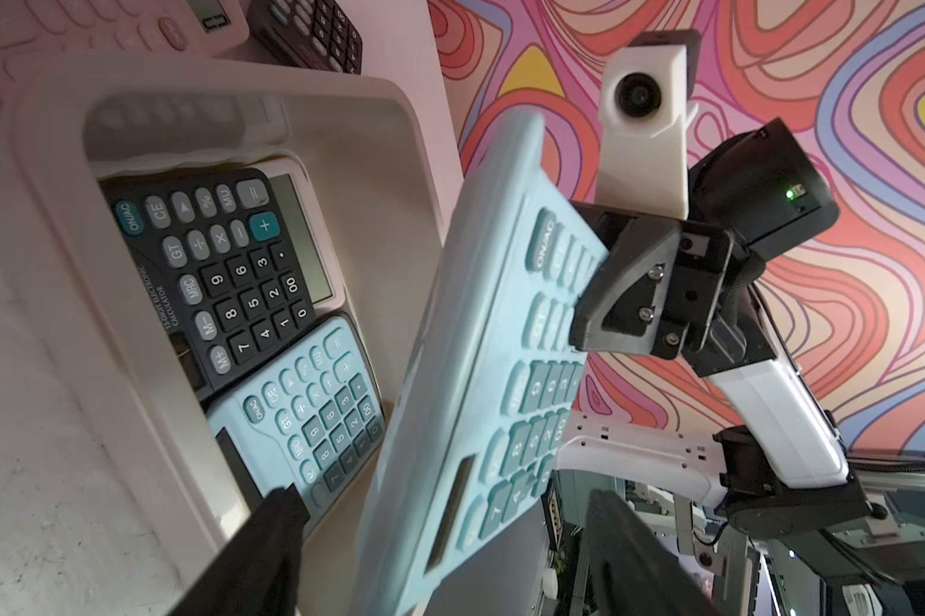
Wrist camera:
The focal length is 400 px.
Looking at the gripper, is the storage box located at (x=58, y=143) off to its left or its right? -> For alignment with the storage box located at (x=58, y=143), the direction of travel is left.
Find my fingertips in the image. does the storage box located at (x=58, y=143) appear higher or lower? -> In the image, the storage box located at (x=58, y=143) appears higher than the fingertips.
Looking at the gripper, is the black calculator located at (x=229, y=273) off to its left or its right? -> For alignment with the black calculator located at (x=229, y=273), the direction of travel is left.
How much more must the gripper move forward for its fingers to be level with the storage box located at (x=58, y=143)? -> Ignoring sideways offset, the storage box located at (x=58, y=143) is ahead of the fingertips along the gripper's pointing direction by 0.05 meters.
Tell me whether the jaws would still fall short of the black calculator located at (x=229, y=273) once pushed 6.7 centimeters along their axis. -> yes
